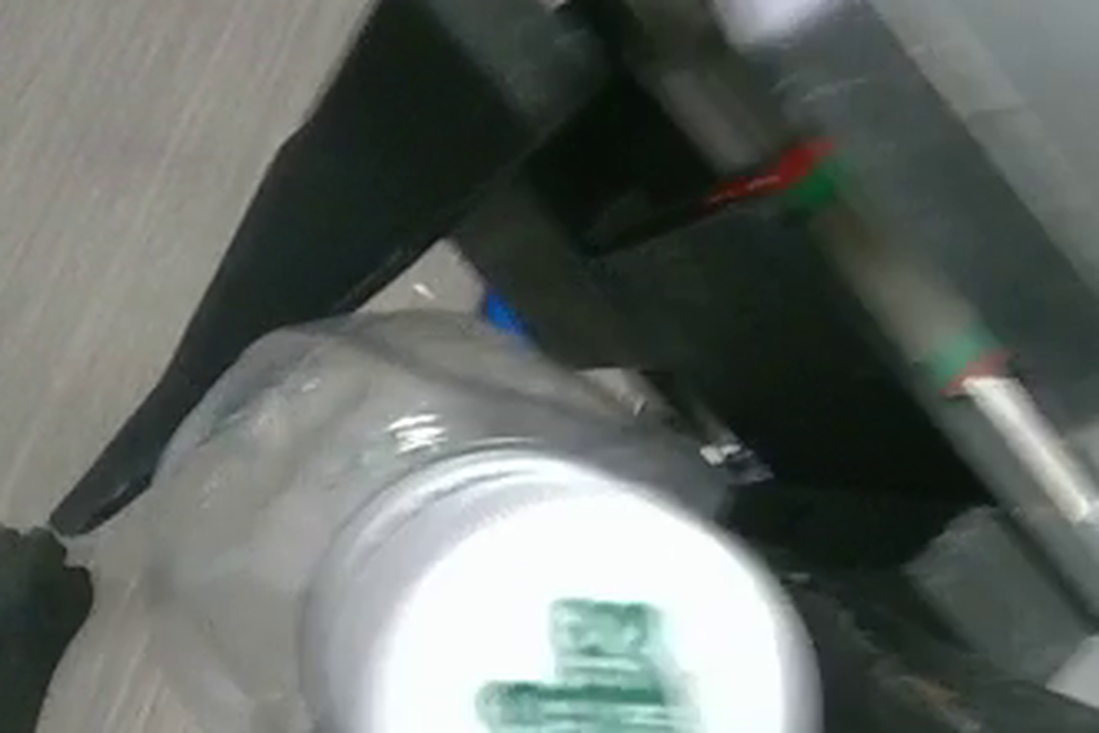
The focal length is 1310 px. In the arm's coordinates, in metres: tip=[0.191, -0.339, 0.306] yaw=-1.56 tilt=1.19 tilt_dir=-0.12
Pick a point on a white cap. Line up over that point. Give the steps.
White cap: at (566, 671)
Spot straight below the gripper: (105, 700)
Offset right in the picture ≈ -0.009 m (as if seen from straight overhead; perspective puts the point's pixel right of the landing spot)
Offset up in the picture ≈ -0.018 m (as if seen from straight overhead; perspective puts the point's pixel above the landing spot)
Picture right, in the arm's axes = (cos(yaw), sin(yaw)) = (cos(-1.56), sin(-1.56)) = (0.011, -1.000)
Picture up, in the arm's axes = (-sin(yaw), cos(yaw)) = (1.000, 0.011)
Move = offset right × picture right + offset up × picture up = -0.009 × (0.011, -1.000) + (-0.018) × (1.000, 0.011) = (-0.018, 0.009) m
Goal = tip + move = (0.191, -0.339) + (-0.018, 0.009) = (0.173, -0.330) m
Length of the move = √((-0.018)² + 0.009²) = 0.02012 m
Lined up to begin with (within 0.02 m)? 0.02012 ≥ 0.02, so no
